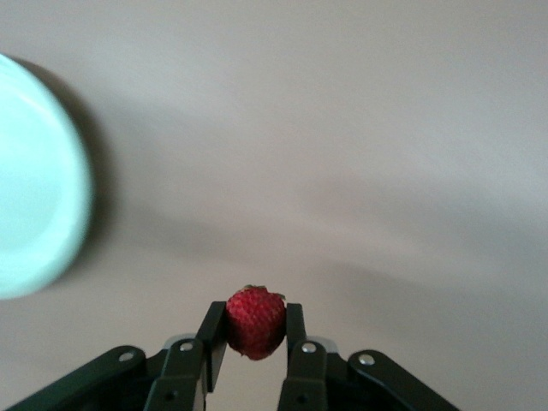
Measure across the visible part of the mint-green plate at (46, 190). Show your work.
Real span ≈ 16.0 cm
Edge pixels: (46, 87), (46, 285)
Span in pixels = 285 - 87 = 198 px
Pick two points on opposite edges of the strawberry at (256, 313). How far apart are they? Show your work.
Real span ≈ 3.2 cm
Edge pixels: (256, 286), (256, 360)
Span in pixels = 360 - 286 = 74 px
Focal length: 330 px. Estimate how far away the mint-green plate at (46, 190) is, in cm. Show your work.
Depth = focal length × real span / span in pixels = 330 × 16.0 / 198 = 26.7 cm
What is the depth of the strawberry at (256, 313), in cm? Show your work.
Depth = focal length × real span / span in pixels = 330 × 3.2 / 74 = 14.3 cm
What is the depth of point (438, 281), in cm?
26.4
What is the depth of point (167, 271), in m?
0.28
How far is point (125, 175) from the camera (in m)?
0.27
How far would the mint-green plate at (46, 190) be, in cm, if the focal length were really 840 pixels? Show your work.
Depth = focal length × real span / span in pixels = 840 × 16.0 / 198 = 67.9 cm
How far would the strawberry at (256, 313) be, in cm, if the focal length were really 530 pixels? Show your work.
Depth = focal length × real span / span in pixels = 530 × 3.2 / 74 = 22.9 cm
